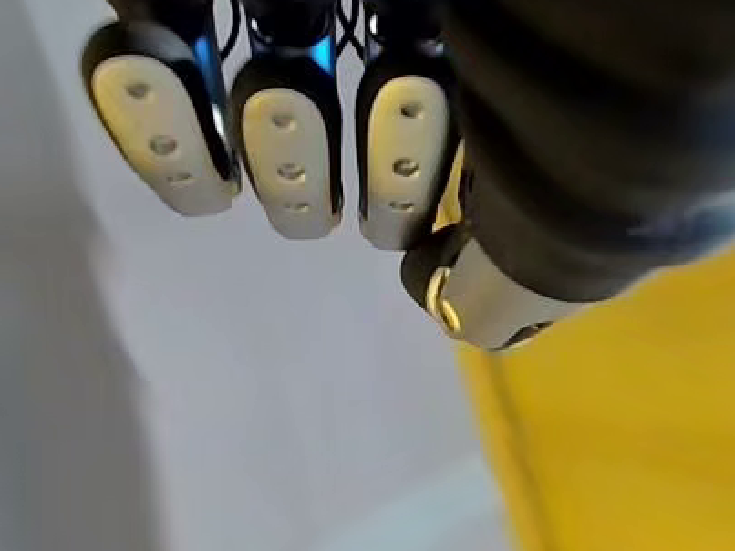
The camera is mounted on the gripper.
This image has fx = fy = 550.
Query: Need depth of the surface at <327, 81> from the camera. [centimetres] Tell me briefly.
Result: The surface at <327, 81> lies at roughly 9.5 centimetres from the camera.
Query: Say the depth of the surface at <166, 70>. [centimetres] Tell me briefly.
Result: Measured from the camera, the surface at <166, 70> is 9.5 centimetres away.
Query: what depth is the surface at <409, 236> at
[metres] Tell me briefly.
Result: Seen from the camera, the surface at <409, 236> lies at a depth of 0.116 metres.
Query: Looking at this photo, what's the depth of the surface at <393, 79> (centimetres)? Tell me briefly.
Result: The surface at <393, 79> lies at roughly 9.0 centimetres from the camera.
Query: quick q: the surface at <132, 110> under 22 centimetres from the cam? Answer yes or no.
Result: Yes.
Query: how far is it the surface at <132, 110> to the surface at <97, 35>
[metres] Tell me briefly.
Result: A string stretched from the surface at <132, 110> to the surface at <97, 35> would measure 0.012 metres.
